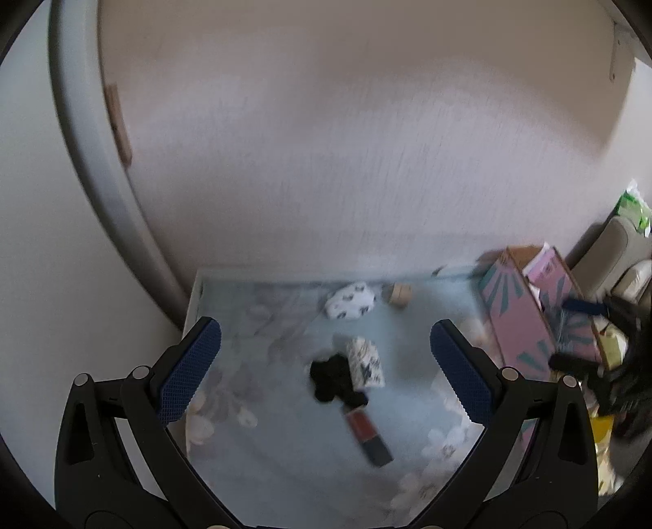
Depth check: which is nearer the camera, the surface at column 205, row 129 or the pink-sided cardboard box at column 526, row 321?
the surface at column 205, row 129

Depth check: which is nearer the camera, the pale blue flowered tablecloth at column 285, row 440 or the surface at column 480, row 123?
the surface at column 480, row 123

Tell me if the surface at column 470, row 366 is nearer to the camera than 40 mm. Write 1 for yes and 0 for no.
0

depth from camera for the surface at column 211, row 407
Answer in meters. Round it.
0.25 m

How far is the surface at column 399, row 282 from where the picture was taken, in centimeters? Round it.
40 cm

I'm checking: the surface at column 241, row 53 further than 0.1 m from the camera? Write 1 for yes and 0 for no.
1

